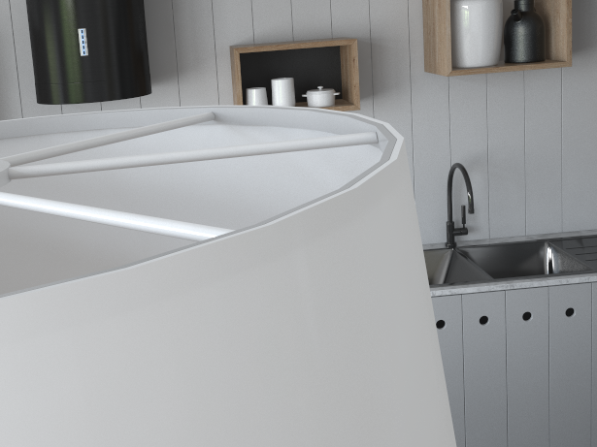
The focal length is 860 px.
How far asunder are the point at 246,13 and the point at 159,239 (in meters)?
2.84

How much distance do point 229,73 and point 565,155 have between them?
1.41 m

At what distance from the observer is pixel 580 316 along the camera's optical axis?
3.11m

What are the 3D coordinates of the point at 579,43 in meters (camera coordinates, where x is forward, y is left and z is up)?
(3.47, -1.11, 0.72)

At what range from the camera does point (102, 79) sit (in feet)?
9.32

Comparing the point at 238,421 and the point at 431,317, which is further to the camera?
the point at 431,317

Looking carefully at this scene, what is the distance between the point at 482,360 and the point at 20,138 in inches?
108

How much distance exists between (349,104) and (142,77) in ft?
2.55

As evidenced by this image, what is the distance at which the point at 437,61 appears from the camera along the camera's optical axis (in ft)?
10.6

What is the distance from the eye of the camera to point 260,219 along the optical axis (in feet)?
1.64

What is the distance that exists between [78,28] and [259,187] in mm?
2483

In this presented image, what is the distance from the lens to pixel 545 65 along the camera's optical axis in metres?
3.18

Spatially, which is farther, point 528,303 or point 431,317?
point 528,303

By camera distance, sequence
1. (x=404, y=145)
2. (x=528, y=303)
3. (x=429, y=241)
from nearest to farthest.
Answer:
(x=404, y=145) → (x=528, y=303) → (x=429, y=241)

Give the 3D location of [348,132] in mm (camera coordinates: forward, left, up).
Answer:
(400, -23, 43)

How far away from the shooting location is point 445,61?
3135 mm

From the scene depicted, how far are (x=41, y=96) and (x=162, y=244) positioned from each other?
8.33 ft

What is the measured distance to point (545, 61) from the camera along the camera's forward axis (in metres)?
3.25

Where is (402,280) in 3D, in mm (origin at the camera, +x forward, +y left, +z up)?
(275, -32, -18)

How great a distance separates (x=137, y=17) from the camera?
2.91 metres

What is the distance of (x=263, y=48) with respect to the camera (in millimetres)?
3056

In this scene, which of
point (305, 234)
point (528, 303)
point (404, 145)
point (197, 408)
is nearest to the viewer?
point (197, 408)

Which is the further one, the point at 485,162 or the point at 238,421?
the point at 485,162
